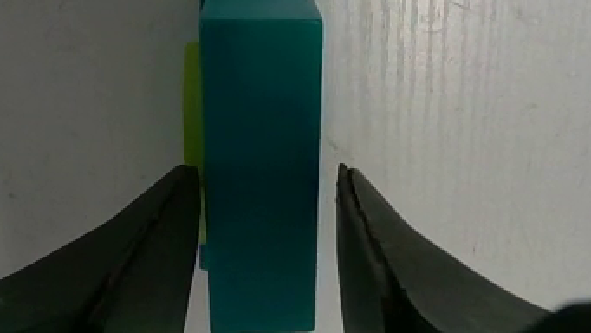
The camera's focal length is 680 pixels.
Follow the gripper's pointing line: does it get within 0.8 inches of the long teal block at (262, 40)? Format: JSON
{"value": false}
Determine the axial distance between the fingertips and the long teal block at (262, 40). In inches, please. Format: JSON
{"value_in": 0.5}
